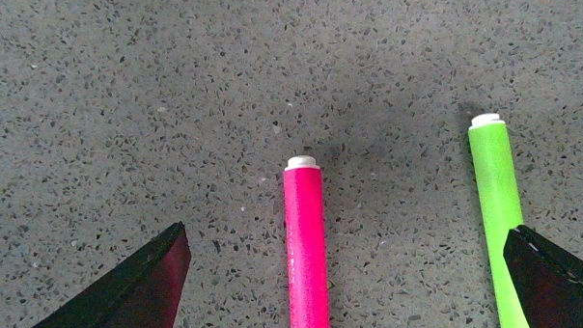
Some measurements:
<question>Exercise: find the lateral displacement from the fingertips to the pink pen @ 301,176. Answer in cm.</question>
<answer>Should be 1.1 cm left.</answer>
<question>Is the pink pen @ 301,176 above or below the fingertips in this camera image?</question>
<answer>The pink pen @ 301,176 appears above the fingertips in the camera image.</answer>
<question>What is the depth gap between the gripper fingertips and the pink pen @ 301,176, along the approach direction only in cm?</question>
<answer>About 5.1 cm.</answer>
